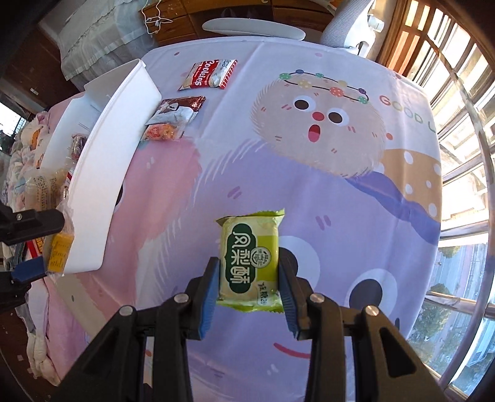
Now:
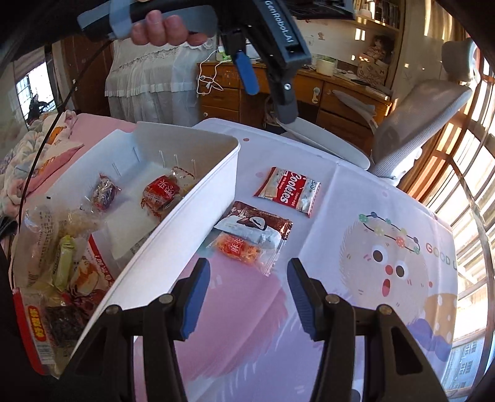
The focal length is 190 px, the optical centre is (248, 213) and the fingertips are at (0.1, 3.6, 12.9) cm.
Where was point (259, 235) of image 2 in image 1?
[173, 115]
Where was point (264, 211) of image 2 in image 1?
[179, 97]
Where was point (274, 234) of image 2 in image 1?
[185, 110]
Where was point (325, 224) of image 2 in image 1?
[239, 89]
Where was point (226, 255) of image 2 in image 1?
[154, 139]
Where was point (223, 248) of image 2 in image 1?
[150, 135]
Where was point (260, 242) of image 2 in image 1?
[176, 121]
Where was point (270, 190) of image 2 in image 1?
[187, 81]
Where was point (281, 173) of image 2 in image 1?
[198, 65]
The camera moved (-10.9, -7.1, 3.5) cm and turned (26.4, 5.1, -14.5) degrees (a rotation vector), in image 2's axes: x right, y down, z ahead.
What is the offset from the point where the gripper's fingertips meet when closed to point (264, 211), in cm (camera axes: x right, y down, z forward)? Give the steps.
Same point in image 1: (179, 97)
Lens distortion: significant, but it mostly cancels in the depth
Corrected for the turn = (179, 97) rotated by (-26.4, -5.1, 14.5) degrees = (189, 181)
Disparity in x = 189 - 264 = -75 px
Pixels from centre = 189 - 248 = -59 px
Depth = (focal length * move right - pixels from centre * move ahead) / disparity = (190 * (-10.9) - (-59) * 3.5) / (-75) = (-2071 - (-206.5)) / (-75) = -1864.5 / (-75) = 24.9 cm
Right of the camera = (x - centre x) * depth / focal length = (264 - 248) * 24.9 / 190 = 2.1 cm
Down from the camera = (y - centre y) * depth / focal length = (211 - 213) * 24.9 / 190 = -0.3 cm
From the fingertips = (right, down, depth) - fingertips = (2.1, -0.3, 24.9) - (0.1, 3.6, 12.9) = (2.0, -3.9, 12.0) cm
Between the fingers? no
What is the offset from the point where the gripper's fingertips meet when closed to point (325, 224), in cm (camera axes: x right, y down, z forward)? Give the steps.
Same point in image 1: (239, 89)
Lens distortion: significant, but it mostly cancels in the depth
Corrected for the turn = (239, 89) rotated by (-26.4, -5.1, 14.5) degrees = (241, 189)
Disparity in x = 241 - 325 = -84 px
Pixels from centre = 241 - 248 = -7 px
Depth = (focal length * move right - pixels from centre * move ahead) / disparity = (190 * (-10.9) - (-7) * 3.5) / (-84) = (-2071 - (-24.5)) / (-84) = -2046.5 / (-84) = 24.4 cm
Right of the camera: about 10.6 cm
Down from the camera: about 1.5 cm
From the fingertips = (right, down, depth) - fingertips = (10.6, 1.5, 24.4) - (0.1, 3.6, 12.9) = (10.5, -2.1, 11.5) cm
Between the fingers? no
